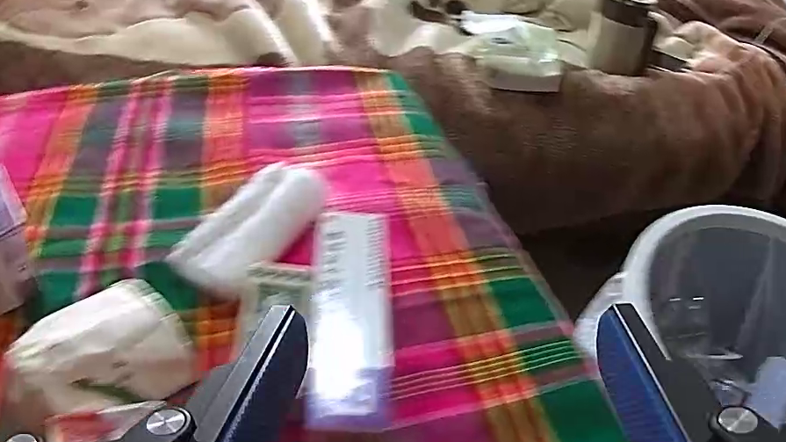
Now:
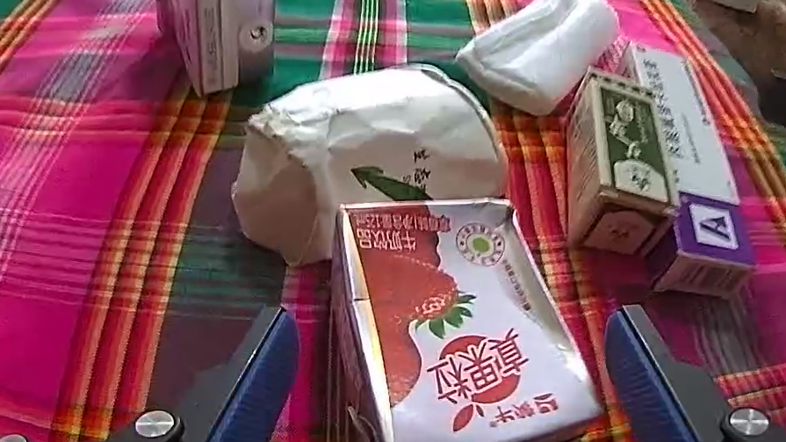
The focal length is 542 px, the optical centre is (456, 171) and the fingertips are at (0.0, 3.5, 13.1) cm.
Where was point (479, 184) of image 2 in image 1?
[171, 375]
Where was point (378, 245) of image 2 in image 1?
out of view
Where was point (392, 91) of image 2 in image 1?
[96, 316]
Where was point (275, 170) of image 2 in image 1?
[22, 390]
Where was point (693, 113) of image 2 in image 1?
[360, 281]
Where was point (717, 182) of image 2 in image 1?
[367, 350]
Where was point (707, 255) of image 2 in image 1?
[335, 425]
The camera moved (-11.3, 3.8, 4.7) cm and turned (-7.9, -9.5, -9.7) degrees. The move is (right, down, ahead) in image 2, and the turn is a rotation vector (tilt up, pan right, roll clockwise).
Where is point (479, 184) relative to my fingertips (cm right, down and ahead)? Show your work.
Same point in image 1: (171, 375)
Lens distortion: too large to triangulate
Depth by eye ≈ 19.0 cm
Right of the camera = (x - centre x) * depth / focal length = (479 - 456) * 19.0 / 542 = 0.8 cm
Down from the camera = (y - centre y) * depth / focal length = (184 - 171) * 19.0 / 542 = 0.5 cm
From the fingertips = (right, down, depth) - fingertips = (0.8, 0.5, 19.0) - (0.0, 3.5, 13.1) = (0.8, -3.0, 5.9) cm
If I closed now, would that point be between the fingertips? no
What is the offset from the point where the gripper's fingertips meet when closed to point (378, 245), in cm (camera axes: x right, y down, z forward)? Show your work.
Same point in image 1: out of view, so can't triangulate
Depth by eye ≈ 13.3 cm
Right of the camera = (x - centre x) * depth / focal length = (378 - 456) * 13.3 / 542 = -1.9 cm
Down from the camera = (y - centre y) * depth / focal length = (245 - 171) * 13.3 / 542 = 1.8 cm
From the fingertips = (right, down, depth) - fingertips = (-1.9, 1.8, 13.3) - (0.0, 3.5, 13.1) = (-1.9, -1.7, 0.2) cm
If I closed now, would that point be between the fingertips? maybe
